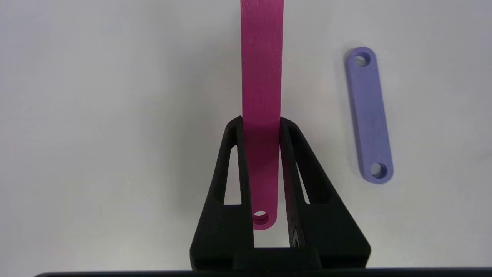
Q1. To keep a tool well away from the short purple bar at x=361, y=62, on which side of the pink bar at x=262, y=12 should it wait, right or left in the image?
A1. left

Q2. If this photo were mirrored left to right, would the short purple bar at x=361, y=62 end up on the right half?
A2. no

